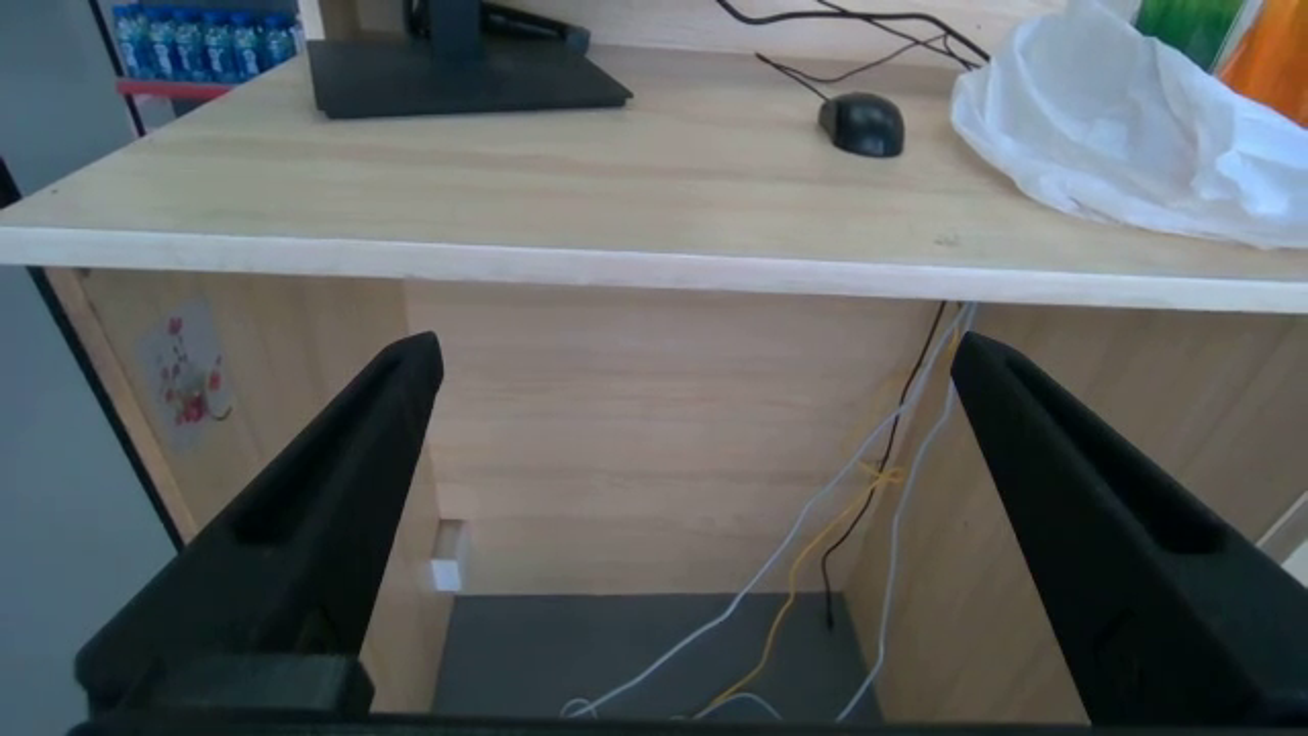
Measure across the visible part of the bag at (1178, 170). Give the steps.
Real size ~ 21.9 cm
Endpoints: (1003, 48), (1290, 248)
Size in the image = sqrt((1290 - 1003)**2 + (248 - 48)**2) = 350 px
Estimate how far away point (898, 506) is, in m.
1.061
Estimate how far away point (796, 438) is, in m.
1.038
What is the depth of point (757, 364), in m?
0.943
